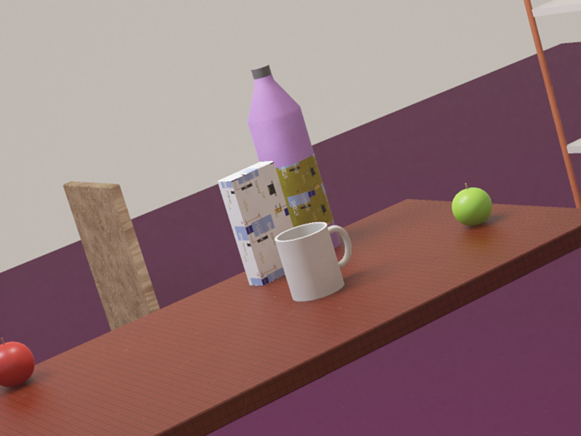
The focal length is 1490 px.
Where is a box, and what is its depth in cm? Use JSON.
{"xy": [257, 219], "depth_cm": 229.2}
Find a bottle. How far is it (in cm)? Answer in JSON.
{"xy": [288, 150], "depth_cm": 234.3}
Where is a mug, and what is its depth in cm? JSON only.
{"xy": [312, 260], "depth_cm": 213.2}
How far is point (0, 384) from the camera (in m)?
2.146
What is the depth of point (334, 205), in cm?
605.5
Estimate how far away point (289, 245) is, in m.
2.132
